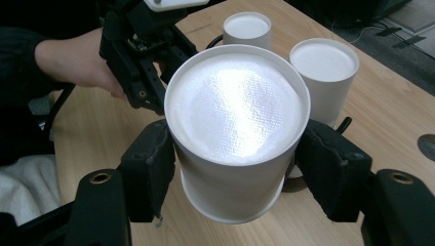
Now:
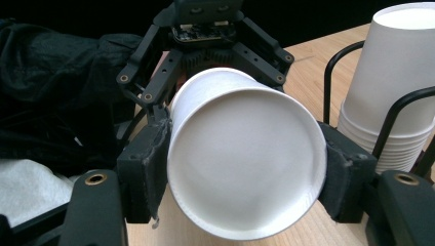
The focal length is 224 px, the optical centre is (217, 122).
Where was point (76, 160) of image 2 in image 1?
[3, 152]
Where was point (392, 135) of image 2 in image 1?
hidden
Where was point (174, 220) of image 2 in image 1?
hidden
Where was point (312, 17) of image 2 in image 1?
out of view
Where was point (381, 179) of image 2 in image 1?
on the gripper
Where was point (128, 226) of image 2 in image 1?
hidden
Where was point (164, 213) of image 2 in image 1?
hidden
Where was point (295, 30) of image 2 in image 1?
out of view
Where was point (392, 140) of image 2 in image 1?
hidden
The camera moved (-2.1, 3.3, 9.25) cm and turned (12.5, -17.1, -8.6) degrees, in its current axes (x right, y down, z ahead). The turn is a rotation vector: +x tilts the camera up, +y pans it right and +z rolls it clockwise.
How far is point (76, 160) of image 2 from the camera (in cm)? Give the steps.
In image 1: (3, 152)
Lens distortion: small
Corrected for the turn = (3, 152) rotated by (-12.5, 17.1, 8.6) degrees = (95, 170)
Disparity in x = 95 - 76 = 19 px
Pixels from centre = 95 - 217 = -122 px
Depth = (focal length · move right - pixels from centre · move ahead) / disparity = (224 · (-2.1) - (-122) · 9.25) / 19 = (-470.4 - (-1128.5)) / 19 = 658.1 / 19 = 34.6 cm
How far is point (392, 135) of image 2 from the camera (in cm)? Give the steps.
In image 1: hidden, so can't triangulate
Depth ≈ 19.0 cm
